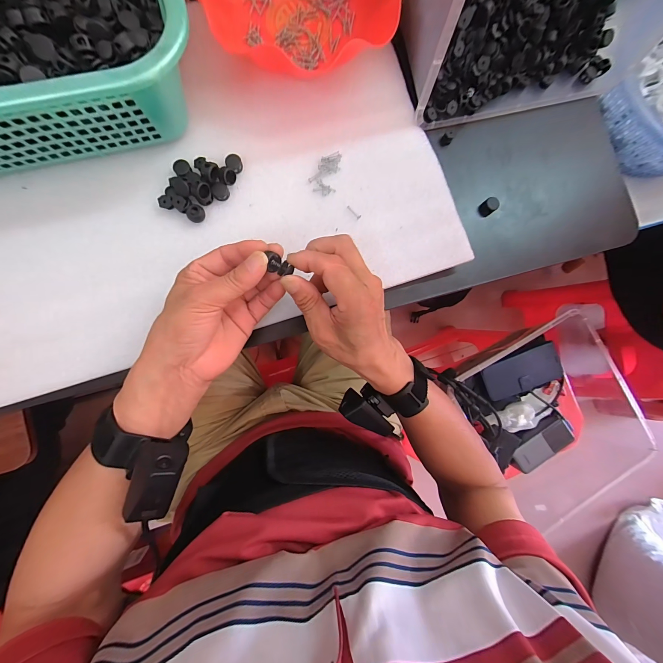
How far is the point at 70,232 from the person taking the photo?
0.969 feet

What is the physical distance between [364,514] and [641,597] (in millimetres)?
1496

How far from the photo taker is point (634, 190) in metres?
0.49

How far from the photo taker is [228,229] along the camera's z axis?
308 millimetres

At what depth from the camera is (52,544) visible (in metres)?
0.23

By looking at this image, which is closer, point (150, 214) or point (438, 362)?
point (150, 214)

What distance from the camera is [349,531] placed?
261 millimetres

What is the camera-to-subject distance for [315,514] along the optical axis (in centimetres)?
26.6

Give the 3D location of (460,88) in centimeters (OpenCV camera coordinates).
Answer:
(15.3, -28.8, 34.1)

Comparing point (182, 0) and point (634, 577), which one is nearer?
point (182, 0)

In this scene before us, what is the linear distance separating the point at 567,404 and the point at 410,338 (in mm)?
548

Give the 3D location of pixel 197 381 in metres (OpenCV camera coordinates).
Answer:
(-0.114, 0.043, 0.246)

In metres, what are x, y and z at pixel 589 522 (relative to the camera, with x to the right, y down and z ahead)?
(1.090, 0.806, 1.214)

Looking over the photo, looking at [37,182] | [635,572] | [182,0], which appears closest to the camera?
[182,0]

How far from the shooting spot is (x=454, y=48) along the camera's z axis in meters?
0.32

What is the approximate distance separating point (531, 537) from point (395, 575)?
0.15 m

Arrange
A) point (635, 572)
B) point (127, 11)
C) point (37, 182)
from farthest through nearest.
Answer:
point (635, 572)
point (37, 182)
point (127, 11)

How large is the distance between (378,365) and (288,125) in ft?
0.93

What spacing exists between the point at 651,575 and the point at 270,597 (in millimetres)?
1554

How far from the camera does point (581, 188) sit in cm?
36.3

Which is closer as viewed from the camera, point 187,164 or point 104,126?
point 104,126

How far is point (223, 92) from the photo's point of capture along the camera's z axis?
1.031ft

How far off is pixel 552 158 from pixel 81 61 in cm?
49.6
